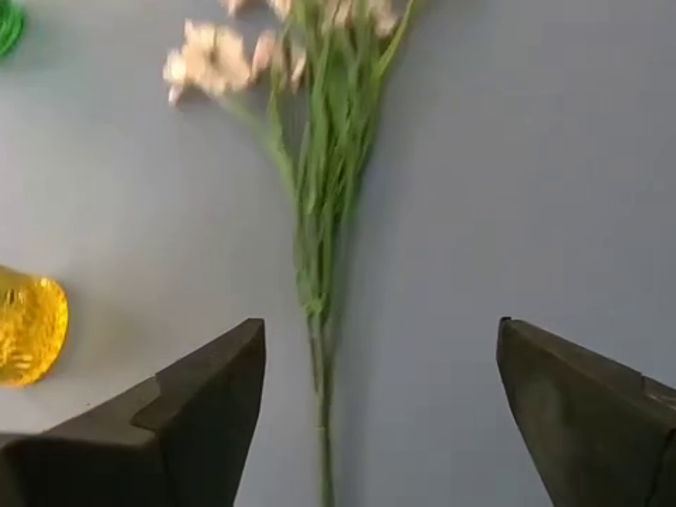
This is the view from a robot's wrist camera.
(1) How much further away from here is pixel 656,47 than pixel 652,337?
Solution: 24 mm
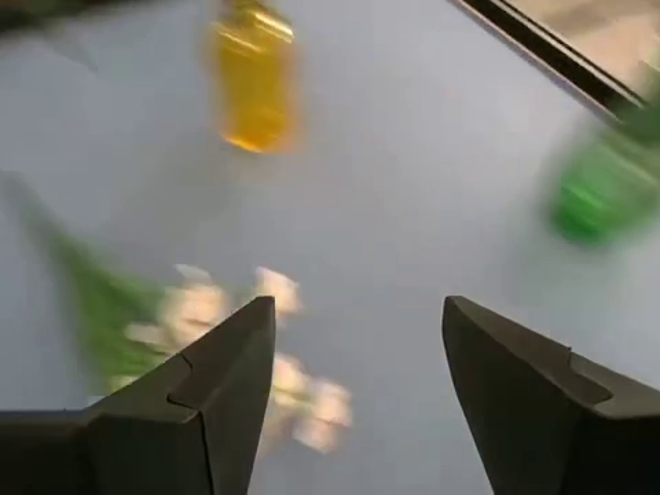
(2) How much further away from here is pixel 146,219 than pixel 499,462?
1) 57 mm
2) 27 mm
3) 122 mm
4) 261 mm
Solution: 4) 261 mm
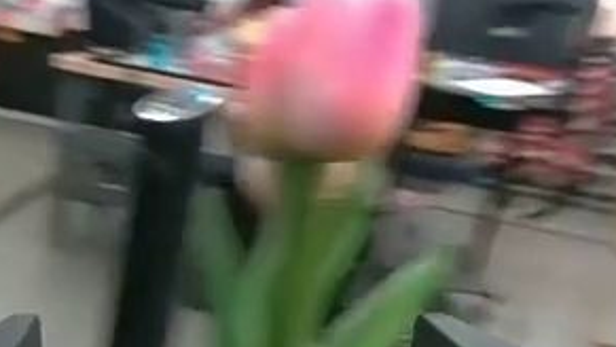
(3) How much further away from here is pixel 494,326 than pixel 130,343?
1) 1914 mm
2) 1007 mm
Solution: 1) 1914 mm
